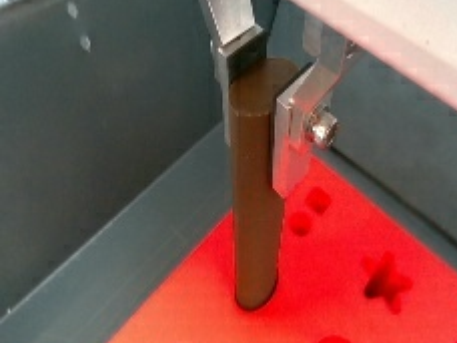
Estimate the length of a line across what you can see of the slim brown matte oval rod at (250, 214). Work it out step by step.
Actual size ≈ 12.7 cm
Edges: (242, 307), (264, 62)
Size in the image = sqrt((264 - 242)^2 + (307 - 62)^2) = 246 px
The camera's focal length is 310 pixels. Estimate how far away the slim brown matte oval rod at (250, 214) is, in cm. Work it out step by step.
Depth = focal length * actual size / size in the image = 310 * 12.7 / 246 = 16.0 cm
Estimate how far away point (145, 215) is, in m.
0.308
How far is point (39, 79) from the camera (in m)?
0.230
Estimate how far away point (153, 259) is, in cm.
28.6
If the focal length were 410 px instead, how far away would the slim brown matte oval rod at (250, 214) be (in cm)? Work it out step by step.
Depth = focal length * actual size / size in the image = 410 * 12.7 / 246 = 21.2 cm
